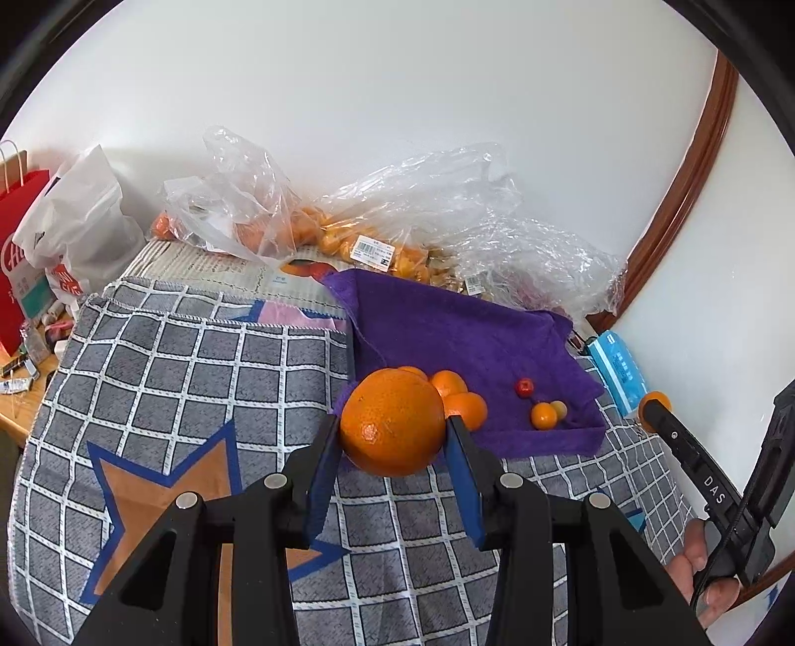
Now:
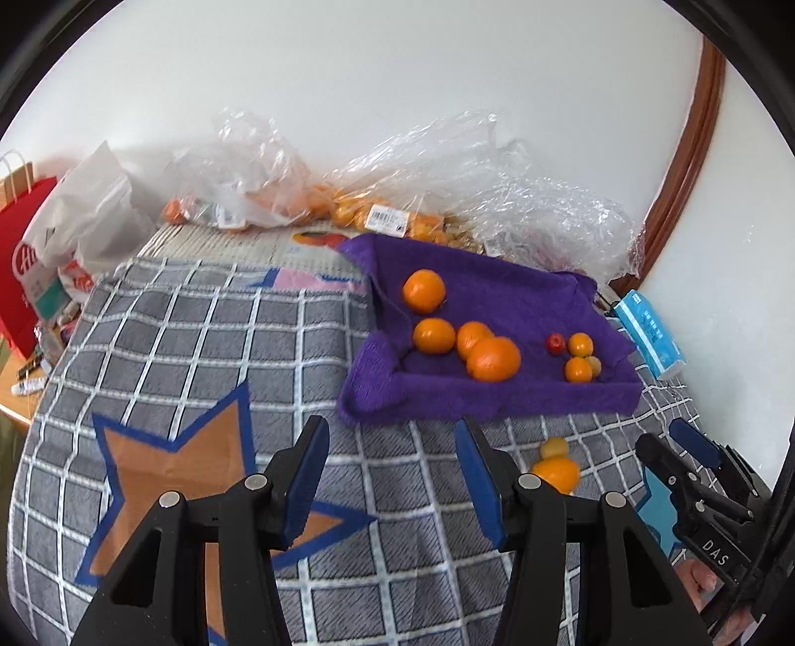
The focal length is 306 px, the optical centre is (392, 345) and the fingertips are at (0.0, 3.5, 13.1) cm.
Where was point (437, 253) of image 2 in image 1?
[418, 292]
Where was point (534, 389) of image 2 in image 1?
[500, 436]
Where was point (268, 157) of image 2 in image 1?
[259, 189]
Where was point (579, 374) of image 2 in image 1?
[544, 419]
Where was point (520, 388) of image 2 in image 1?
[485, 437]
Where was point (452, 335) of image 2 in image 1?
[425, 384]
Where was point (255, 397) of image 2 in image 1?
[241, 437]
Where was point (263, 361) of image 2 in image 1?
[248, 400]
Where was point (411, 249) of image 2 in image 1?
[392, 288]
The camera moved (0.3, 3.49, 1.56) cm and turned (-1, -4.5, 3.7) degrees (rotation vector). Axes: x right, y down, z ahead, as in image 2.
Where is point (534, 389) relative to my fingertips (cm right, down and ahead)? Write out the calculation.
In image 1: (500, 436)
Lens distortion: too large to triangulate
Estimated depth ~ 22.3 cm
Right of the camera ~ 11.3 cm
Down from the camera ~ 3.5 cm
From the fingertips = (right, down, depth) - fingertips = (11.3, 3.5, 22.3) - (0.0, 3.5, 13.1) = (11.3, 0.0, 9.2) cm
Is that point where the fingertips would close? no
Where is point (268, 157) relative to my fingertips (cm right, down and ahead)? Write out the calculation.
In image 1: (259, 189)
Lens distortion: too large to triangulate
Estimated depth ~ 22.8 cm
Right of the camera ~ -11.6 cm
Down from the camera ~ -17.5 cm
From the fingertips = (right, down, depth) - fingertips = (-11.6, -17.5, 22.8) - (0.0, 3.5, 13.1) = (-11.6, -21.0, 9.7) cm
Is that point where the fingertips would close? no
